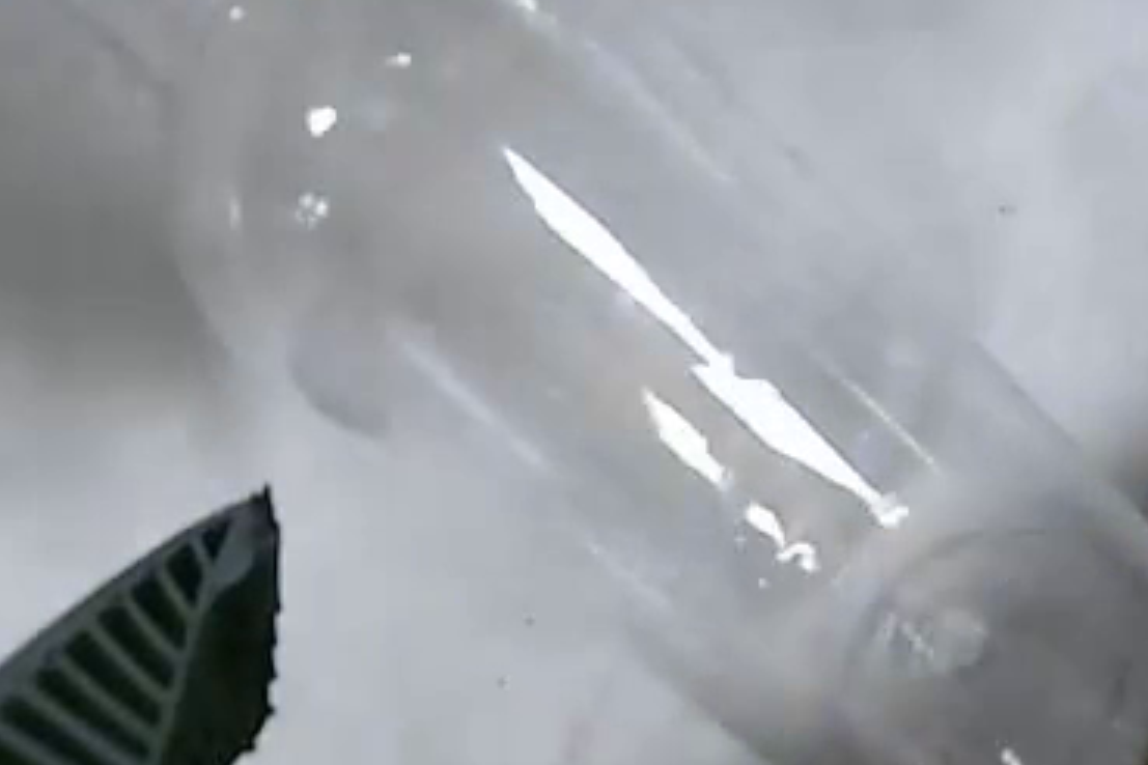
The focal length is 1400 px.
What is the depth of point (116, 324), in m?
0.134
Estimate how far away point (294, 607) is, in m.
0.144
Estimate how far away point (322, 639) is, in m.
0.146
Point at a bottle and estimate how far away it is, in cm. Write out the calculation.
Location: (471, 213)
Endpoints: (486, 456), (755, 121)
Span in the image = √((755 - 486)² + (456 - 121)²) = 430 px
Real span ≈ 4.5 cm
Distance = focal length × real span / span in the image = 1400 × 4.5 / 430 = 14.7 cm
